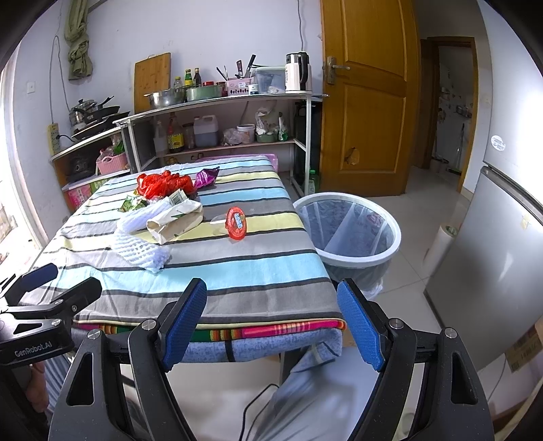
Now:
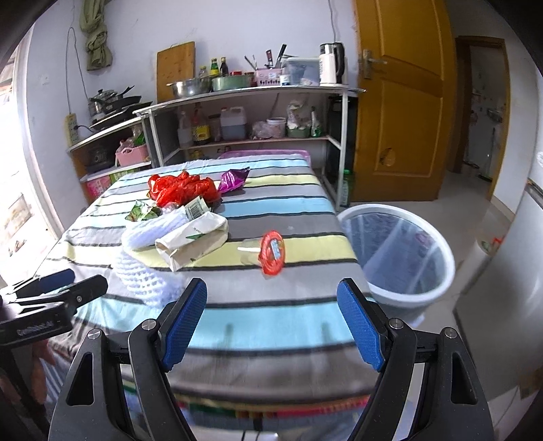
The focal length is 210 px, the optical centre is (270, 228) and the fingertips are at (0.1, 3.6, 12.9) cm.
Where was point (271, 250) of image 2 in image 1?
[234, 220]
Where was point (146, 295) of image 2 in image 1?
[141, 259]
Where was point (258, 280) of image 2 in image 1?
[226, 244]
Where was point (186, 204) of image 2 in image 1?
[169, 195]
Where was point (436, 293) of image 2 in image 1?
[384, 255]
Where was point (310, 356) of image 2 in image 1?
[265, 291]
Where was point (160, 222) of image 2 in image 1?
[149, 209]
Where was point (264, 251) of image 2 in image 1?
[229, 220]
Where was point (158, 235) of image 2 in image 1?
[149, 218]
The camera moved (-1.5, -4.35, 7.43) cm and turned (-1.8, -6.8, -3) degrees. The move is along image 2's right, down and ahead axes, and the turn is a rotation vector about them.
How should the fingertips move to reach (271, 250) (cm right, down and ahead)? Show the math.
In image 1: (234, 220)
Lens distortion: small
Without the rotation = (234, 220) rotated by (1.8, 6.8, 3) degrees = (260, 212)
Disparity in y = 212 - 250 = -38 px
Pixels from centre = 212 - 228 = -16 px
Depth = (focal length * move down - pixels from centre * move ahead) / disparity = (210 * (-4.35) - (-16) * 7.43) / (-38) = (-913.5 - (-118.88)) / (-38) = -794.62 / (-38) = 20.9 cm
Right of the camera = (x - centre x) * depth / focal length = (271 - 270) * 20.9 / 210 = 0.1 cm
Down from the camera = (y - centre y) * depth / focal length = (250 - 228) * 20.9 / 210 = 2.2 cm
Offset = (right, down, depth) - fingertips = (0.1, 2.2, 20.9) - (0.1, 3.6, 12.9) = (0.0, -1.4, 8.0) cm
Would the fingertips close on that exact spot? no
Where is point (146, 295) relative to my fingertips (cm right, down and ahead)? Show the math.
In image 1: (141, 259)
Lens distortion: too large to triangulate
Estimated depth ~ 17.7 cm
Right of the camera ~ -12.6 cm
Down from the camera ~ 6.9 cm
Offset = (right, down, depth) - fingertips = (-12.6, 6.9, 17.7) - (0.1, 3.6, 12.9) = (-12.7, 3.3, 4.8) cm
Would the fingertips close on that exact spot? no
